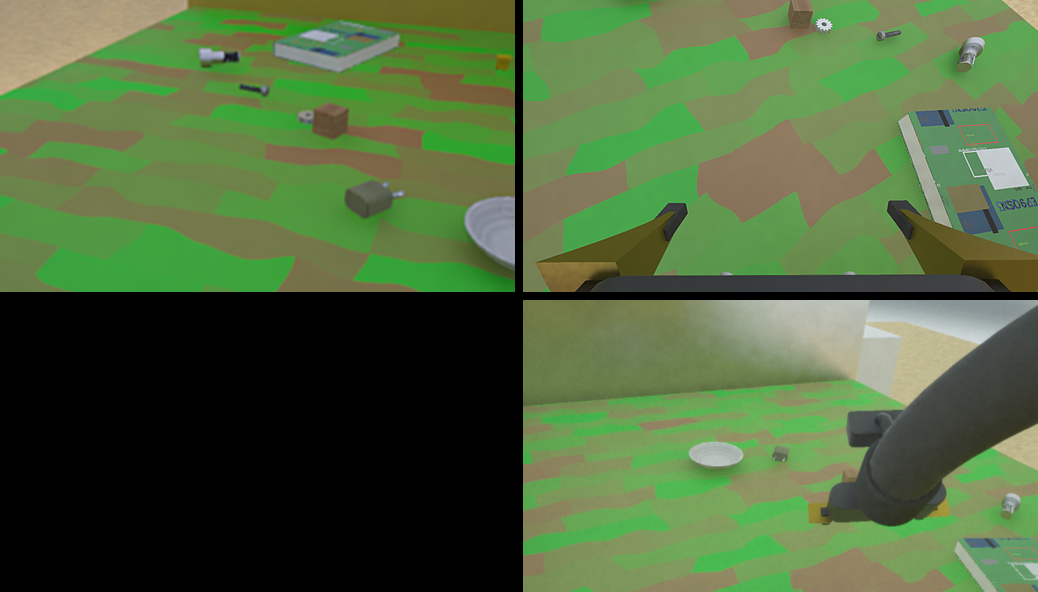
The cube located at (800, 14) further away than the book located at (972, 175)? (yes/no) yes
From the camera, how far is pixel (826, 127)? 28.7 cm
please estimate depth for the gear located at (823, 26) 35.0 cm
How far is the gear located at (823, 26) located from the cube located at (800, 14)? 4.7 cm
delta depth the bolt located at (883, 35) vs pixel (890, 160)? 6.9 cm
Pixel (703, 212) is how far from the camera? 22.9 cm
Let me know the depth of pixel (935, 5). 42.2 cm
Quick one: depth of pixel (523, 245)? 19.9 cm
